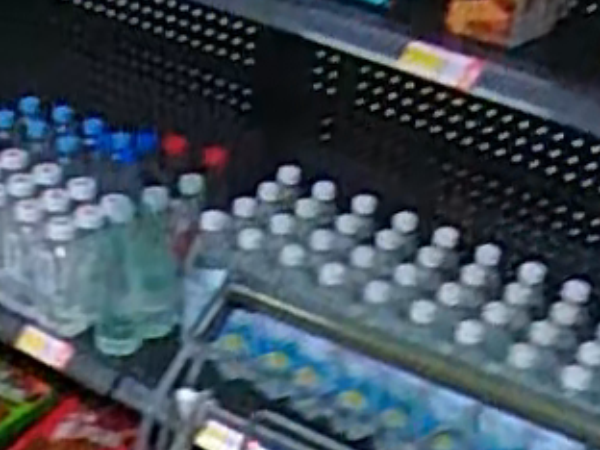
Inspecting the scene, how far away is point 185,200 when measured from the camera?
1.591 meters

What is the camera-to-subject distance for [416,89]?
1560mm

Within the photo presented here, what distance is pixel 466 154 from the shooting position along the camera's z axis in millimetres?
1560

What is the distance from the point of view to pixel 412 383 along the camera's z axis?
4.660 feet

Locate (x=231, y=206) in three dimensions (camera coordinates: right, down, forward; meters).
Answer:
(-0.093, -0.025, 1.602)

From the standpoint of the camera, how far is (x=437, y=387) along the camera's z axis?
1407 mm

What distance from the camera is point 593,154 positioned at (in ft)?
4.757

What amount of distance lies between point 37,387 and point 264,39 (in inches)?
27.13

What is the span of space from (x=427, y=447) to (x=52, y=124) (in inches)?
27.83

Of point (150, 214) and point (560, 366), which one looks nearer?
point (560, 366)

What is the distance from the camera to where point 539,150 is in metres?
1.497

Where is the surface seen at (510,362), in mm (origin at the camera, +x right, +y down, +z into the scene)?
(245, 160, 1363)

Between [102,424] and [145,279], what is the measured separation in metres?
0.274

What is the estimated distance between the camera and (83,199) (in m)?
1.615

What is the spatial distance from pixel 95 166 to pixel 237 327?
1.093ft

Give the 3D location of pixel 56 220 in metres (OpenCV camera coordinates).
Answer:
(-0.332, -0.006, 1.598)

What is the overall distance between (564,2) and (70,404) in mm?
923

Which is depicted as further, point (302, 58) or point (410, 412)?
point (302, 58)

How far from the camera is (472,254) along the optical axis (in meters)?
1.531

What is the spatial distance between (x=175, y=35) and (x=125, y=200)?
0.974 ft

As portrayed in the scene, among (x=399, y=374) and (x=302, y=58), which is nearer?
(x=399, y=374)
